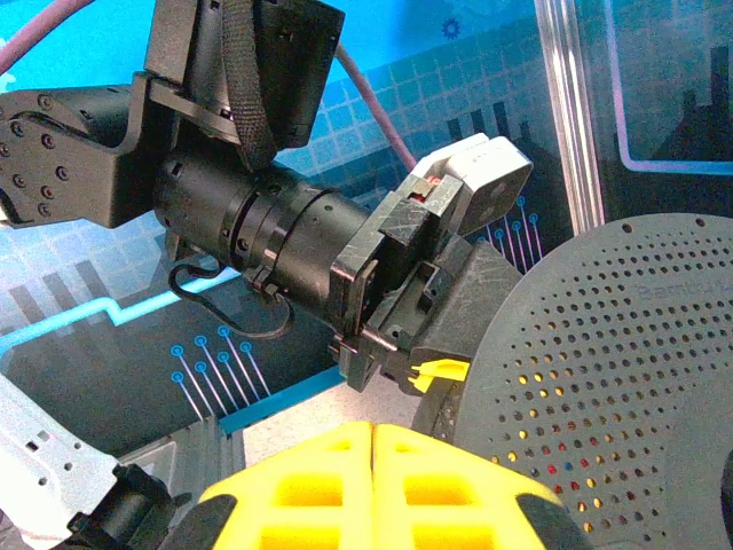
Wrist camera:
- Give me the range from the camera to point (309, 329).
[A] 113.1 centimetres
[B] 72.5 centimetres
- B
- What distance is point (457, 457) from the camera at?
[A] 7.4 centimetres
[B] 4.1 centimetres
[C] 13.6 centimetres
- A
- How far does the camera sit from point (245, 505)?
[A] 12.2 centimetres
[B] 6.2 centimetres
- B
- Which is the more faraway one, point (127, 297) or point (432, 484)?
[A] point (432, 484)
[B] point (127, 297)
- B
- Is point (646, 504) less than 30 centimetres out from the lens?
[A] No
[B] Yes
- B
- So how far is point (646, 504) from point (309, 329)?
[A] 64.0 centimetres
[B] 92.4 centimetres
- A
